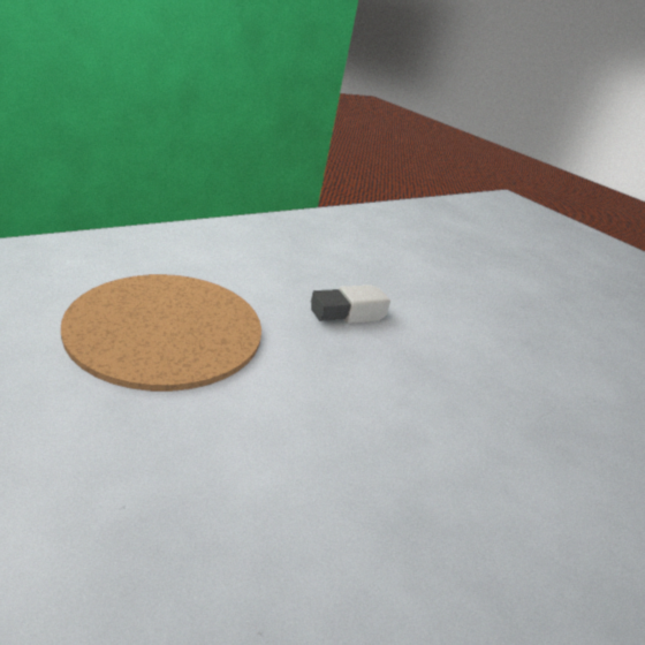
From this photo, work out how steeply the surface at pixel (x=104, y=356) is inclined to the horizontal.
0°
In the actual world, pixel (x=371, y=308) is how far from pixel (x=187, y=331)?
106mm
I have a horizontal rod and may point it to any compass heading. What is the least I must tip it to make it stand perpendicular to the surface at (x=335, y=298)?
90°
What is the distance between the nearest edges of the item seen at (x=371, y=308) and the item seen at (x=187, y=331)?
35mm
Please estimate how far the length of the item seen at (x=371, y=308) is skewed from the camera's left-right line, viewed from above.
24°
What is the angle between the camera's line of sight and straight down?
57°
